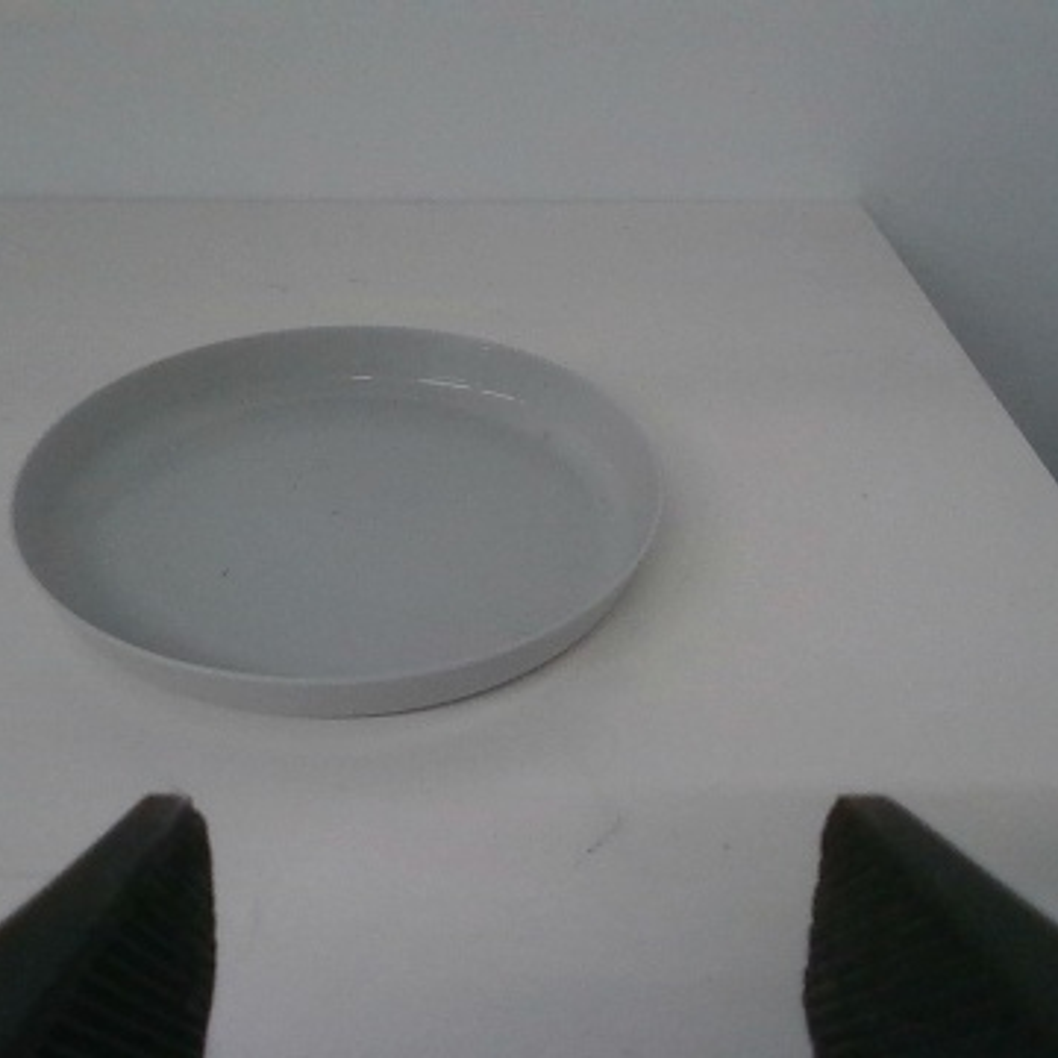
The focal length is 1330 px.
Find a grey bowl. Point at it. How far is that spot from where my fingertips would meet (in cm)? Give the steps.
Where the fingertips would meet: pixel (524, 880), depth ≈ 11.9 cm
Grey bowl: pixel (339, 515), depth ≈ 40.8 cm
Forward = object depth - fingertip depth = 40.8 - 11.9 = 28.9 cm
Right of the fingertips ≈ -4.1 cm
Down from the fingertips ≈ -3.5 cm
Distance = √(forward² + right² + down²) = √(28.9² + (-4.1)² + (-3.5)²) = 29.4 cm
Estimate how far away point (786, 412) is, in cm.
46.5
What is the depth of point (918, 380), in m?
0.49
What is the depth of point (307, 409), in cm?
45.6
